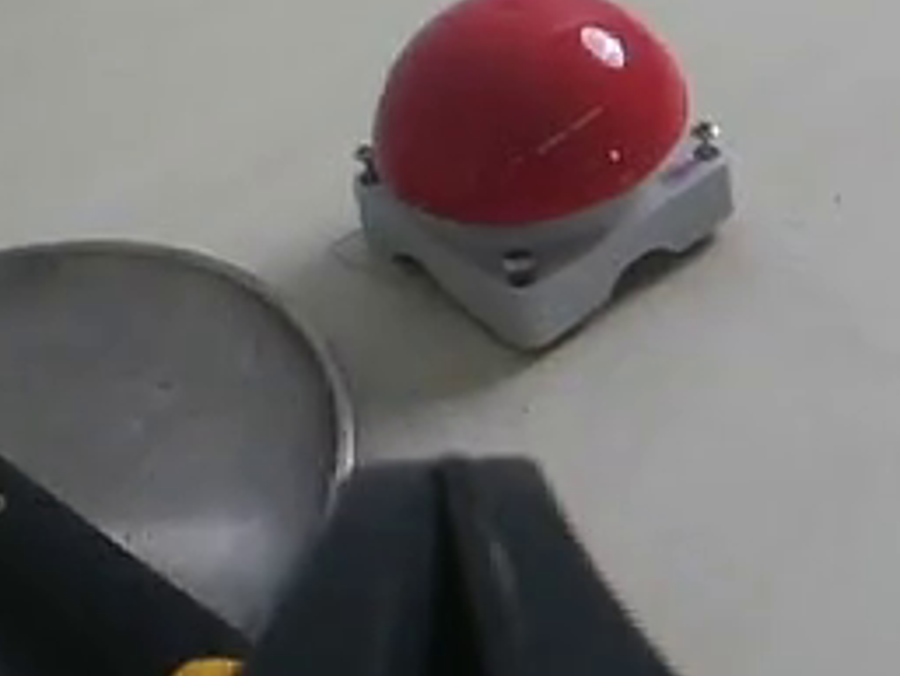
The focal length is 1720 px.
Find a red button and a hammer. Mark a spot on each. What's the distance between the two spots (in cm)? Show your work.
Red button: at (537, 99), depth ≈ 45.9 cm
Hammer: at (54, 583), depth ≈ 37.9 cm
Gap in the image plane ≈ 15.5 cm
Depth gap = 45.9 − 37.9 = 8.0 cm
Distance = √(gap in the image plane² + depth gap²) = √(15.5² + 8.0²) = 17.4 cm
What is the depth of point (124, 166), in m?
0.575
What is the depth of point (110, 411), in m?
0.471
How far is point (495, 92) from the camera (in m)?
0.461
